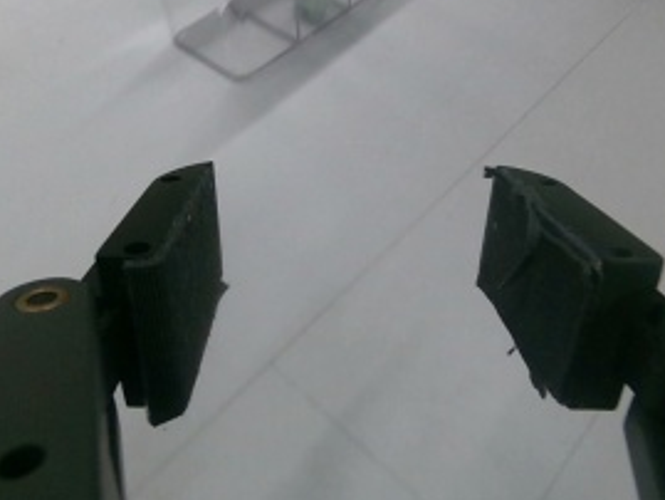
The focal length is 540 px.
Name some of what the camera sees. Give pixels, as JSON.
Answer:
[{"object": "clear plastic box", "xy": [270, 16]}]

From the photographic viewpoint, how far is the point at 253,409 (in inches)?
6.98

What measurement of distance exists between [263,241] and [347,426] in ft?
0.267

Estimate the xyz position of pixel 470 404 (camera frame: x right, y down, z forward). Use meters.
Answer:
(0.046, 0.051, 0.178)

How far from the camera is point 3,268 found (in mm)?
209

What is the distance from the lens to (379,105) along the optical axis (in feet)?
0.859

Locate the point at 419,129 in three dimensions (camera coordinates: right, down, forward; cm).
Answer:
(4.0, -5.6, 25.1)

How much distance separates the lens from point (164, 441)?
6.73 inches

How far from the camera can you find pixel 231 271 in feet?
0.685

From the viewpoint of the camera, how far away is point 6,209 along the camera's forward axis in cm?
22.7

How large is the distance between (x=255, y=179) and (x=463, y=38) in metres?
0.145

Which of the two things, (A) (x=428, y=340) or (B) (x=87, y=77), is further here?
(B) (x=87, y=77)

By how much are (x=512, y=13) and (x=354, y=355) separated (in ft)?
0.739

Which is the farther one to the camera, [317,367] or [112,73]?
[112,73]

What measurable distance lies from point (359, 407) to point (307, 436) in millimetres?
20

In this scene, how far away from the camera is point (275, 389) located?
181 mm

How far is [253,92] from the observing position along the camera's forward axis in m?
0.268

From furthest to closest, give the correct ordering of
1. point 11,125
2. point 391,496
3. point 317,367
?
point 11,125 > point 317,367 > point 391,496
